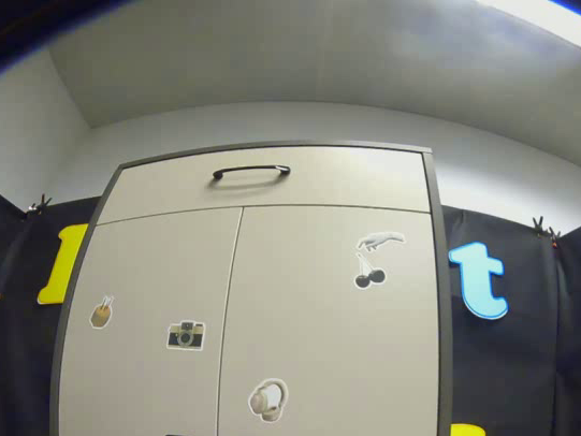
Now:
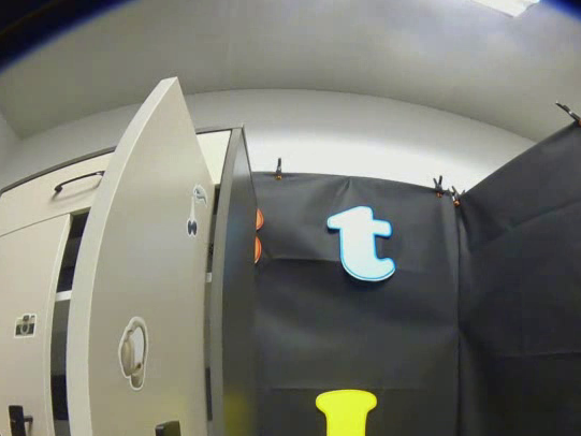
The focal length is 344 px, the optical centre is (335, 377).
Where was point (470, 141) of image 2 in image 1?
[561, 181]
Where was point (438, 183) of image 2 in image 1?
[538, 223]
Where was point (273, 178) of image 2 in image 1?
hidden
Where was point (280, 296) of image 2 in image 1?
hidden
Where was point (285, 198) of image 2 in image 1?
hidden
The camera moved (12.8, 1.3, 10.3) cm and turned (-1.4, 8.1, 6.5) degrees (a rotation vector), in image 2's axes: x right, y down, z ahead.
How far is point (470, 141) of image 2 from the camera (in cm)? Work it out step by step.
In image 1: (561, 181)
Lens distortion: too large to triangulate
Depth: about 91.9 cm
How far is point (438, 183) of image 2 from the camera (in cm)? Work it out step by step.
In image 1: (538, 223)
Lens distortion: too large to triangulate
Depth: about 83.6 cm
